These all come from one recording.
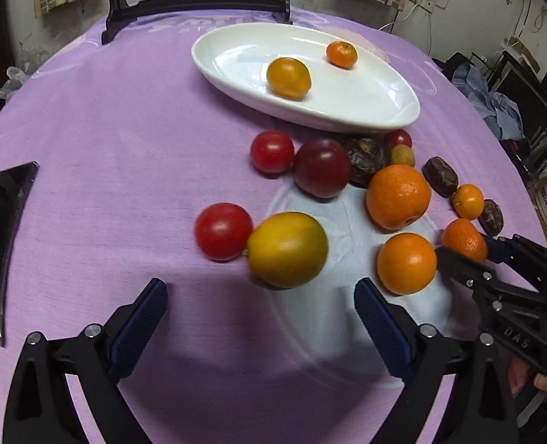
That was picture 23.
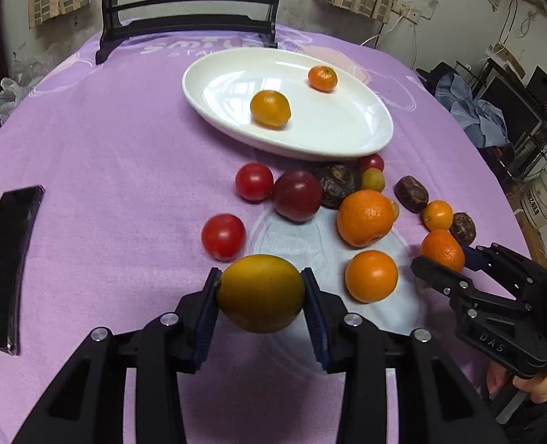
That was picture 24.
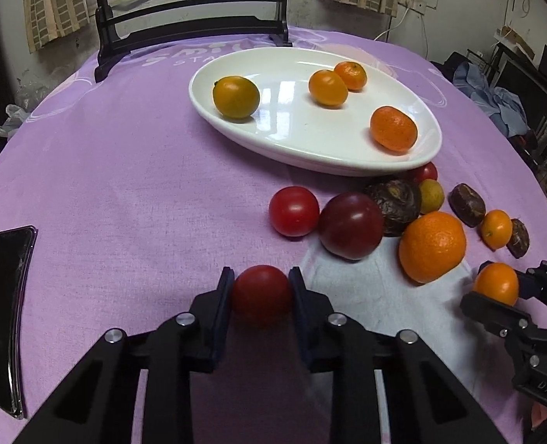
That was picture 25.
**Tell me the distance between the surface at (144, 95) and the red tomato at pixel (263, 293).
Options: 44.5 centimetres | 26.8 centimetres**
26.8 centimetres

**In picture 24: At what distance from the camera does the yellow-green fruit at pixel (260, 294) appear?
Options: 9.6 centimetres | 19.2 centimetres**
9.6 centimetres

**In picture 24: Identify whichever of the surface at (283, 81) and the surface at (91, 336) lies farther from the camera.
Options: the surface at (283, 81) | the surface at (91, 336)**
the surface at (283, 81)

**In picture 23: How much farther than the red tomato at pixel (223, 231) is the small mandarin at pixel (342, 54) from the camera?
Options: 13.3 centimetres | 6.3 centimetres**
13.3 centimetres

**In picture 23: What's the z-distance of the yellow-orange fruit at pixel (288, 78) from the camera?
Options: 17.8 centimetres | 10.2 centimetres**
17.8 centimetres

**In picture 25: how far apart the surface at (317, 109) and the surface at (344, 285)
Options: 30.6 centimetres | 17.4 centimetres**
17.4 centimetres

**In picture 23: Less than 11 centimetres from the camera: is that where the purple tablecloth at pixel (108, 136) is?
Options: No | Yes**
No

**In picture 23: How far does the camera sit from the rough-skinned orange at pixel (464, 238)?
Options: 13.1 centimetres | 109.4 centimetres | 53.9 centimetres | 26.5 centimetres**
13.1 centimetres

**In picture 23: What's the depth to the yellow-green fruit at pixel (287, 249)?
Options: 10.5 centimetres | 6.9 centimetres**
10.5 centimetres

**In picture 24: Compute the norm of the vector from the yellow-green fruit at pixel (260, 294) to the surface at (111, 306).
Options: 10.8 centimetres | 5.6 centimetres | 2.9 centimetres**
10.8 centimetres

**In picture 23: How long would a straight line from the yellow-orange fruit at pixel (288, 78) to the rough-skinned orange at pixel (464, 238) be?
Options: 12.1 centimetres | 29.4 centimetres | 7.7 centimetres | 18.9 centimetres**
18.9 centimetres

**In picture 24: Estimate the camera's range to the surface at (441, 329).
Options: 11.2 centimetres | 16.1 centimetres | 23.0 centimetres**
16.1 centimetres

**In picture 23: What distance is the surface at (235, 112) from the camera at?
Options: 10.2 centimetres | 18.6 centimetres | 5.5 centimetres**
18.6 centimetres

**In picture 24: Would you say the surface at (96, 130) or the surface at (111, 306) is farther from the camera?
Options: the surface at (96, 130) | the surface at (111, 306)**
the surface at (96, 130)

